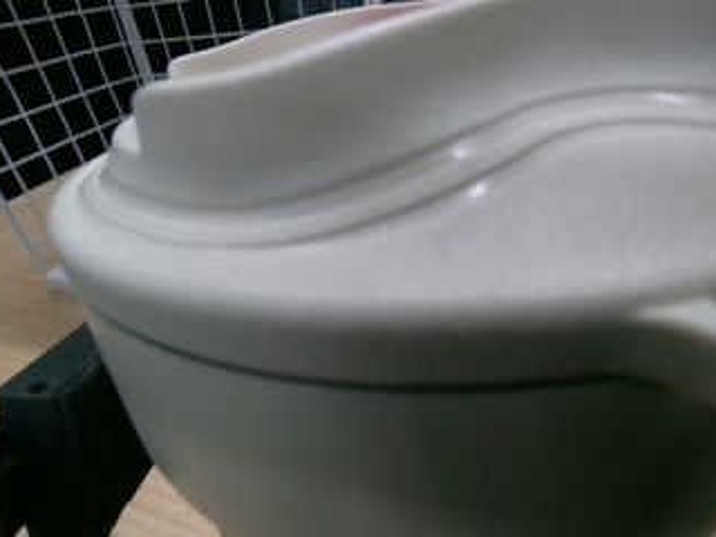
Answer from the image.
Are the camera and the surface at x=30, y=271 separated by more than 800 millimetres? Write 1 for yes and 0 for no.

0

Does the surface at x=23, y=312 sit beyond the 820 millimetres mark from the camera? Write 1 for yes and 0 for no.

0

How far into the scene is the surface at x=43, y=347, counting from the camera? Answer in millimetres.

308

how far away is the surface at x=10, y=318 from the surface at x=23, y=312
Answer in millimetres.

9

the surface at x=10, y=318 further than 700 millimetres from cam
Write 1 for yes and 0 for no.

0

